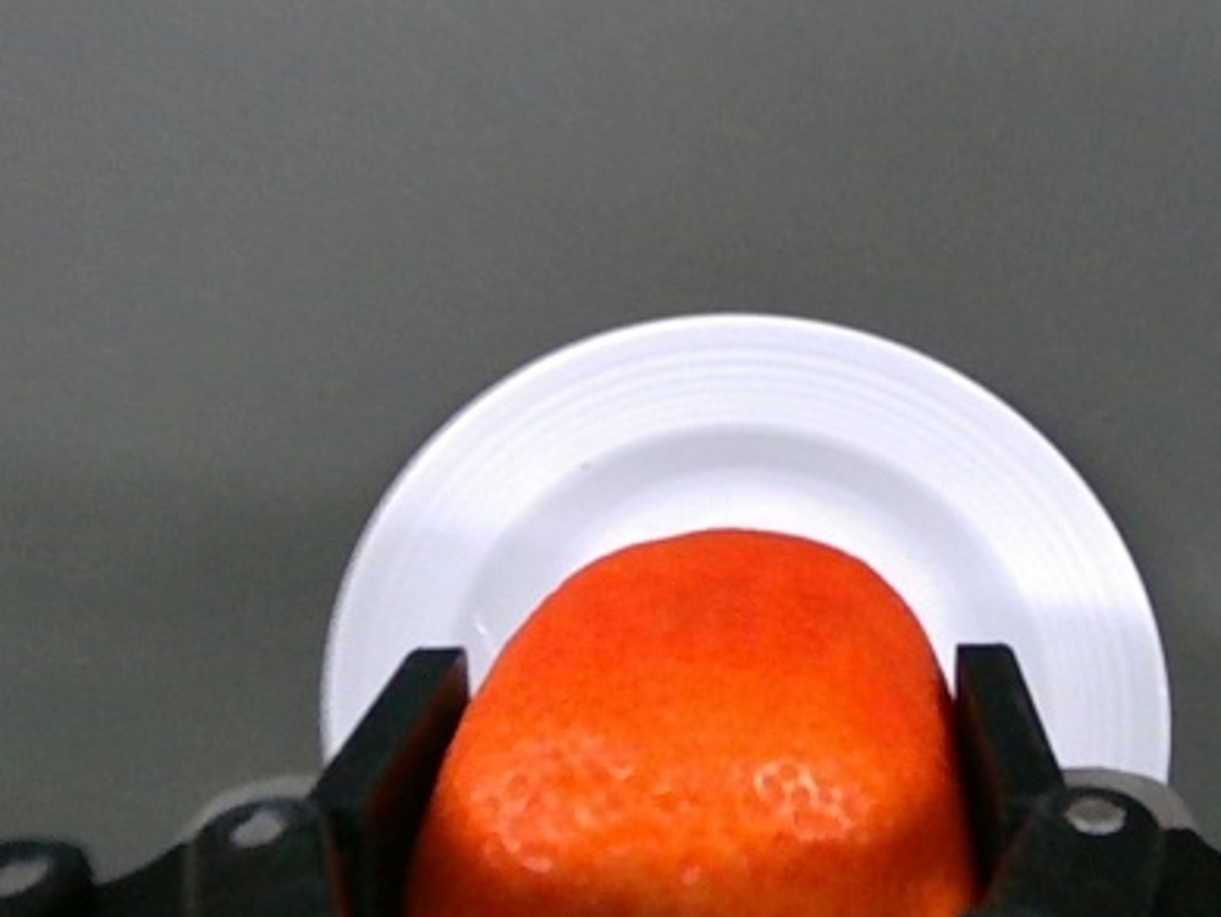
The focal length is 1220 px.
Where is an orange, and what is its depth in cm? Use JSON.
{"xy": [695, 830], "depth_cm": 11.6}
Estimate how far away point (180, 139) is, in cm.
34.3
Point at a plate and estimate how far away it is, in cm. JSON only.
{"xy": [688, 422], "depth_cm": 31.9}
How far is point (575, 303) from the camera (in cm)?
34.3
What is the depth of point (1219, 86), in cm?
32.7
